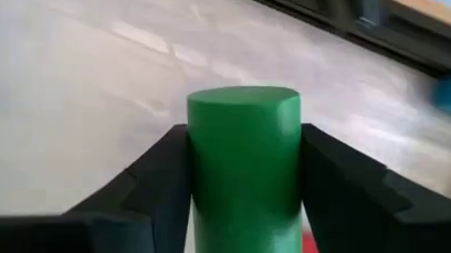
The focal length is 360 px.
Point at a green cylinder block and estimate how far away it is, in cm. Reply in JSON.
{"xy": [243, 118], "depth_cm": 8.5}
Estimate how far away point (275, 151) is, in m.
0.087
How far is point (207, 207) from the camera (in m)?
0.091
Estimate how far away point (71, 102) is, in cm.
18.7
